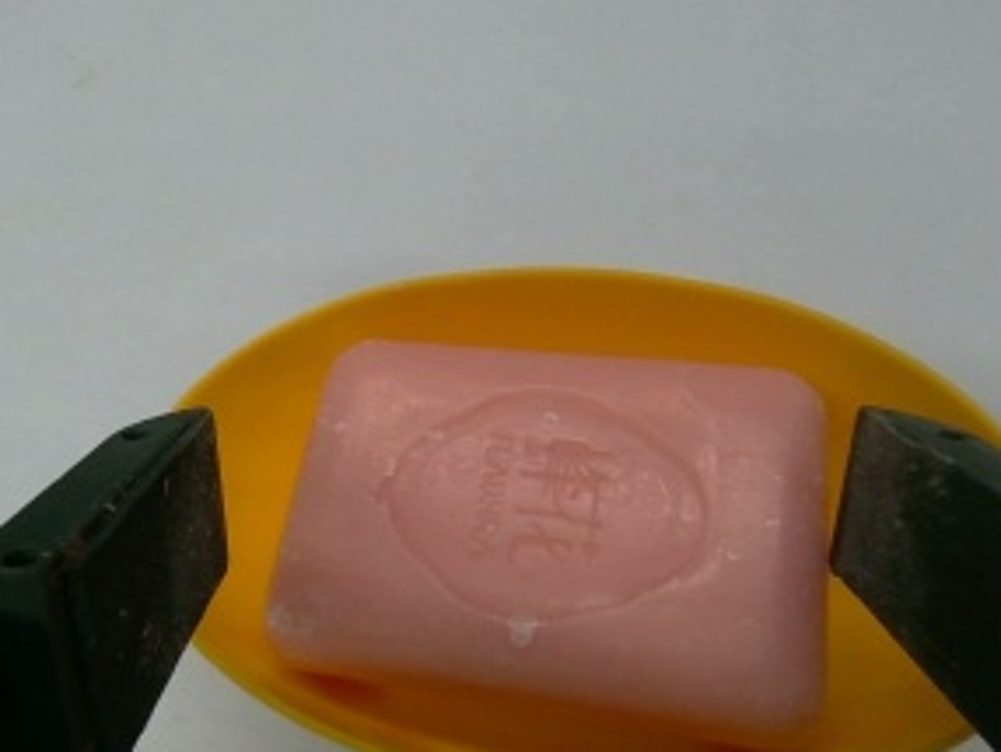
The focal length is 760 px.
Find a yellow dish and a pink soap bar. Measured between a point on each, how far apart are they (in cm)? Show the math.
Yellow dish: at (512, 746), depth ≈ 10.3 cm
Pink soap bar: at (554, 540), depth ≈ 8.6 cm
Gap across the image ≈ 3.1 cm
Depth gap = 10.3 − 8.6 = 1.7 cm
Distance = √(gap across the image² + depth gap²) = √(3.1² + 1.7²) = 3.5 cm
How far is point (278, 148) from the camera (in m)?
0.225
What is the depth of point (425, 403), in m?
0.096
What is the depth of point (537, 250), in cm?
19.2
